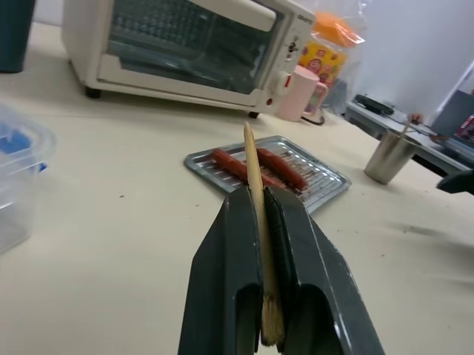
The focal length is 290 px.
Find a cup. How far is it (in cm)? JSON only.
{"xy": [394, 151], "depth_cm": 47.1}
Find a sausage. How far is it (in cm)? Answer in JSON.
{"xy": [269, 159], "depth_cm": 37.8}
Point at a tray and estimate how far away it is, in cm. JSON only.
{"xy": [326, 183], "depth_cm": 40.4}
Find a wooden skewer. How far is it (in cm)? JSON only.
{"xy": [272, 332], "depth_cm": 6.3}
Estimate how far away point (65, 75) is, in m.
0.39
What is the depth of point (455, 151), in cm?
104.3
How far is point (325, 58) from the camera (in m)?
0.66
